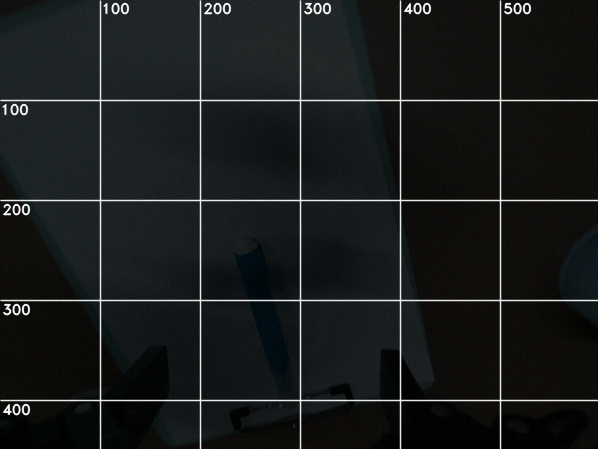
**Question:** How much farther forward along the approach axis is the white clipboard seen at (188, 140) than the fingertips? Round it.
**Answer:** 6 centimetres

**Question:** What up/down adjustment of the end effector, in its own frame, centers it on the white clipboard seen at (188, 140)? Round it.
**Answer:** up by 10 centimetres

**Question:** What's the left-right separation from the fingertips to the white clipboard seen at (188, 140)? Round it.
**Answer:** left by 5 centimetres

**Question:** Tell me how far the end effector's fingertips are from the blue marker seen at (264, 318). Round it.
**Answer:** 7 centimetres

